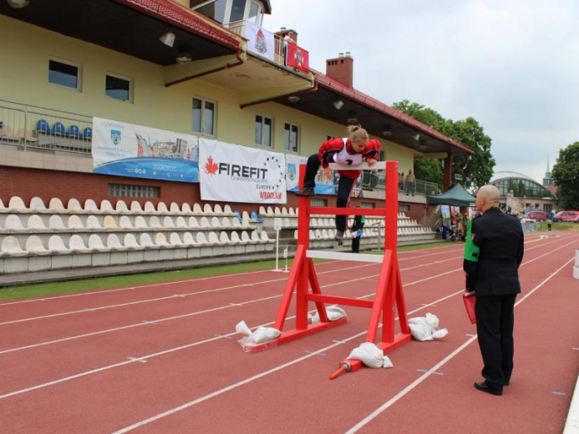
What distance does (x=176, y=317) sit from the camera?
7466mm

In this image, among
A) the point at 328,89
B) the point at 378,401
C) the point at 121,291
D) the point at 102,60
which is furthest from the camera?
the point at 328,89

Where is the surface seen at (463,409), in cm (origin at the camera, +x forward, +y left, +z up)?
(406, -149, -165)

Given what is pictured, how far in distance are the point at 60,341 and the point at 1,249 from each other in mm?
5867

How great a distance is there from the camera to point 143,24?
13437mm

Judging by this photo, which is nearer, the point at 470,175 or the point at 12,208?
the point at 12,208

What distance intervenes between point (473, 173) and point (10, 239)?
5784cm

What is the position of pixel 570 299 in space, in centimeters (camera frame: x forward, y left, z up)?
(1002, -597, -175)

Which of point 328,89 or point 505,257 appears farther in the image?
point 328,89

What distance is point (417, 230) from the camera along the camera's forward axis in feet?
101

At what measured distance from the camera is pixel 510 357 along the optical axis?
4.59m

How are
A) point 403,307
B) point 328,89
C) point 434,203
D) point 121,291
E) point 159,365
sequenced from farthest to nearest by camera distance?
point 434,203 > point 328,89 > point 121,291 > point 403,307 > point 159,365

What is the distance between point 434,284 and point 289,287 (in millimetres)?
7154

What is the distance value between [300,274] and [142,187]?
10.5m

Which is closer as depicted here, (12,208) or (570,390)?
(570,390)

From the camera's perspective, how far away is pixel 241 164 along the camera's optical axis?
17907 millimetres

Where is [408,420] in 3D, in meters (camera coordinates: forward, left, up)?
(3.81, -0.95, -1.63)

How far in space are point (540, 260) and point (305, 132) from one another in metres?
12.7

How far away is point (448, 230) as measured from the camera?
1303 inches

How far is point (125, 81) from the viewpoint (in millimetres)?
16324

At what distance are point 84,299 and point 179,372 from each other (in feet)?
15.6

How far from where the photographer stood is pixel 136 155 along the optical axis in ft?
47.7

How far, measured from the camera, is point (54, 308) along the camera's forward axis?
313 inches
